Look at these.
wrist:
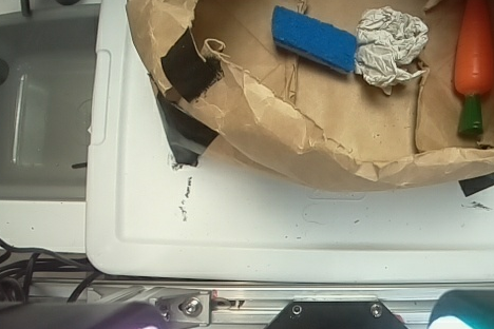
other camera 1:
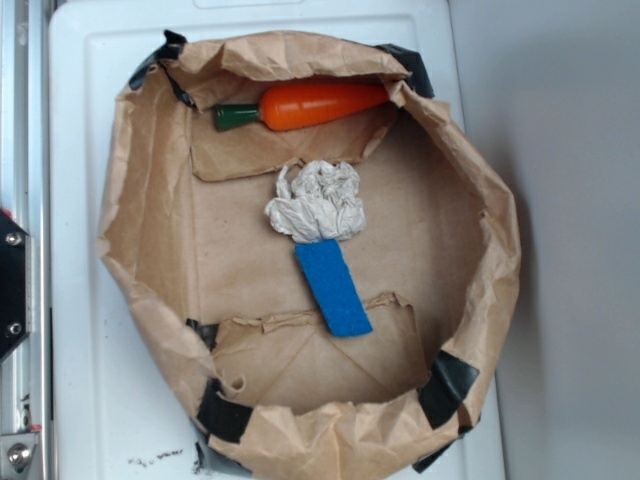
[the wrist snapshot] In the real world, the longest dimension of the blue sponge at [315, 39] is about 7.0 centimetres.
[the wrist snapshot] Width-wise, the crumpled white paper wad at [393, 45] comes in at 4.5 centimetres.
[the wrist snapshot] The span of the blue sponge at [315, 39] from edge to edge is 3.0 centimetres.
